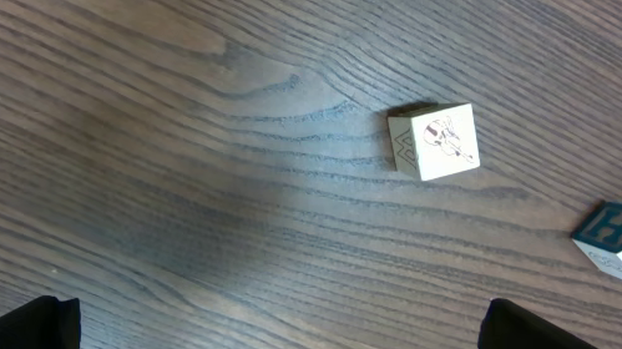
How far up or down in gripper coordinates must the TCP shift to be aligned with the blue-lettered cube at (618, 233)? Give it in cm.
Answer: 5.0 cm down
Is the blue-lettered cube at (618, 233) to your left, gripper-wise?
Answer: Nope
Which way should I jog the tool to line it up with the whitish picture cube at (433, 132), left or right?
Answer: Right
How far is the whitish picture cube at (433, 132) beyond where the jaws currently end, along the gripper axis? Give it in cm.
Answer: Approx. 10.8 cm
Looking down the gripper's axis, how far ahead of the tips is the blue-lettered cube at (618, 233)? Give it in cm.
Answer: Approx. 11.1 cm
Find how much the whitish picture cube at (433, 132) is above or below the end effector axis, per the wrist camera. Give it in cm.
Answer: 0.8 cm up
